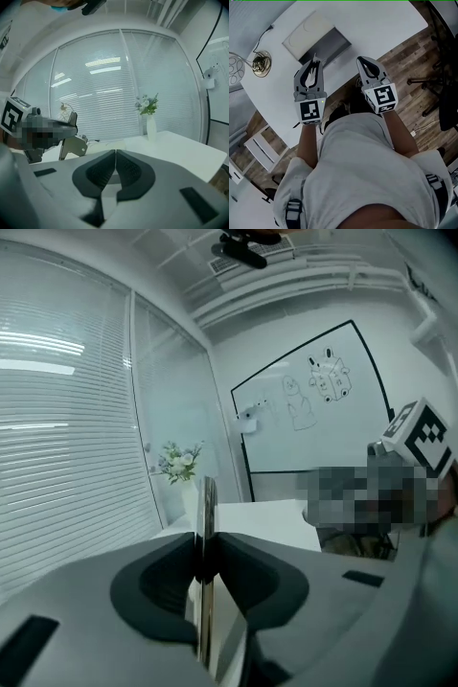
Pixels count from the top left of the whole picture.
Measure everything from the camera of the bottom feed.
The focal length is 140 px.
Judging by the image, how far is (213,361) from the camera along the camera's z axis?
5.166 ft

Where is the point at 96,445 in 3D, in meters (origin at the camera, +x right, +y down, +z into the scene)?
(-0.458, -0.049, 0.380)

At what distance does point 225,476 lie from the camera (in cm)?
134.3

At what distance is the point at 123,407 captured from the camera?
507 millimetres

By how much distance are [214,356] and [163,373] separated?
1182mm

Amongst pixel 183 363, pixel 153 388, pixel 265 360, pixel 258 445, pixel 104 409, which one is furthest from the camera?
pixel 265 360

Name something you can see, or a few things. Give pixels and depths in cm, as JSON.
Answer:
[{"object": "whiteboard", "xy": [322, 408], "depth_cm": 85.5}]

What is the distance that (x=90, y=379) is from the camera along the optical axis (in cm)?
36.4

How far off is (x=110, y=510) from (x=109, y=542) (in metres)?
0.114

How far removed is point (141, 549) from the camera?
6.6cm

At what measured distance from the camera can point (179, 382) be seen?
3.018 feet

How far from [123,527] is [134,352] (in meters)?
0.854

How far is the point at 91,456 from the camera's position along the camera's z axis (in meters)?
0.359

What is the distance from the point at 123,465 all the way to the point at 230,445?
3.936 feet

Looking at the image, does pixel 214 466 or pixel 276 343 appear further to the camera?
pixel 276 343

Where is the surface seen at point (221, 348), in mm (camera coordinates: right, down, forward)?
(-52, -1439, 1652)

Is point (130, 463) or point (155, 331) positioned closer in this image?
point (130, 463)

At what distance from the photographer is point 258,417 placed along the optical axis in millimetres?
1250
